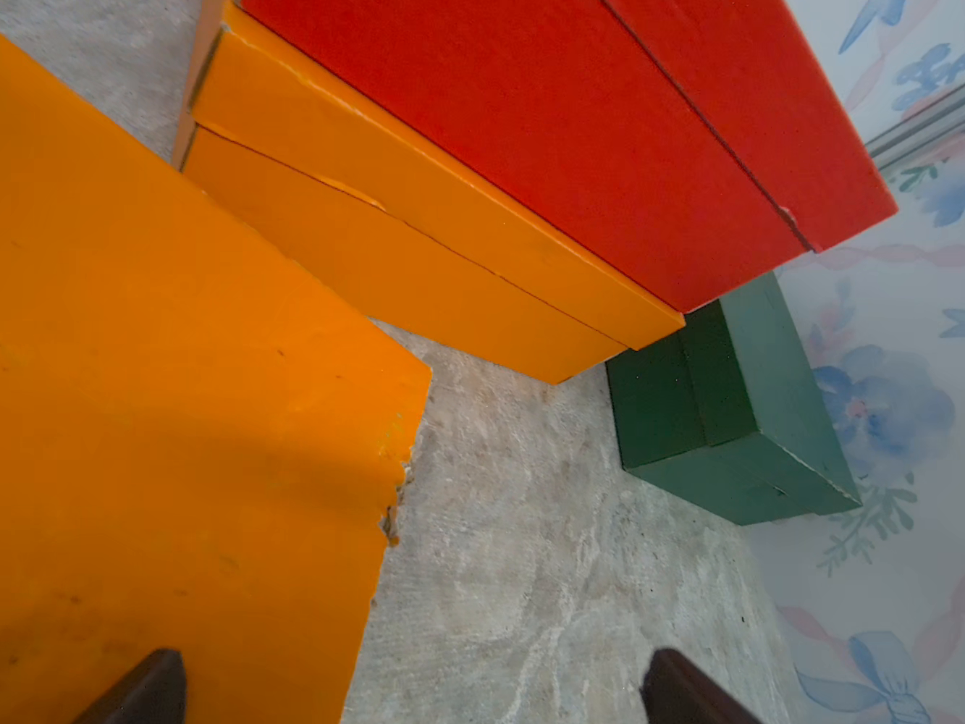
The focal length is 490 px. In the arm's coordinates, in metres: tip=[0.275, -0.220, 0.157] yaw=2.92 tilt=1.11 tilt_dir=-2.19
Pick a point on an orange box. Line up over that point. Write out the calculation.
Orange box: at (73, 440)
Where the gripper would land: (342, 670)
Gap right in the picture ≈ -0.065 m
Gap up in the picture ≈ 0.040 m
Picture right, in the arm's axes = (cos(yaw), sin(yaw)) = (cos(2.92), sin(2.92)) = (-0.976, 0.220)
Picture up, in the arm's axes = (-sin(yaw), cos(yaw)) = (-0.220, -0.976)
Move = gap right × picture right + gap up × picture up = -0.065 × (-0.976, 0.220) + 0.040 × (-0.220, -0.976) = (0.055, -0.053) m
Goal = tip + move = (0.275, -0.220) + (0.055, -0.053) = (0.330, -0.273) m
Length of the move = √(0.055² + (-0.053)²) = 0.076 m
Lined up before the move (within 0.02 m)? 0.076 ≥ 0.02, so no
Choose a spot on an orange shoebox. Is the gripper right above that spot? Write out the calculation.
Orange shoebox: at (367, 205)
Where the gripper would land: (342, 670)
Gap right in the picture ≈ 0.018 m
Gap up in the picture ≈ 0.191 m
Picture right, in the arm's axes = (cos(yaw), sin(yaw)) = (cos(2.92), sin(2.92)) = (-0.976, 0.220)
Picture up, in the arm's axes = (-sin(yaw), cos(yaw)) = (-0.220, -0.976)
Move = gap right × picture right + gap up × picture up = 0.018 × (-0.976, 0.220) + 0.191 × (-0.220, -0.976) = (-0.060, -0.182) m
Goal = tip + move = (0.275, -0.220) + (-0.060, -0.182) = (0.215, -0.402) m
Length of the move = √((-0.060)² + (-0.182)²) = 0.192 m
Lined up (within 0.02 m)? 0.192 ≥ 0.02, so no
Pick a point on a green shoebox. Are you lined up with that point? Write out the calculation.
Green shoebox: at (725, 428)
Where the gripper would land: (342, 670)
Gap right in the picture ≈ 0.354 m
Gap up in the picture ≈ 0.167 m
Picture right, in the arm's axes = (cos(yaw), sin(yaw)) = (cos(2.92), sin(2.92)) = (-0.976, 0.220)
Picture up, in the arm's axes = (-sin(yaw), cos(yaw)) = (-0.220, -0.976)
Move = gap right × picture right + gap up × picture up = 0.354 × (-0.976, 0.220) + 0.167 × (-0.220, -0.976) = (-0.382, -0.085) m
Goal = tip + move = (0.275, -0.220) + (-0.382, -0.085) = (-0.107, -0.305) m
Length of the move = √((-0.382)² + (-0.085)²) = 0.391 m
Lined up (within 0.02 m)? 0.391 ≥ 0.02, so no
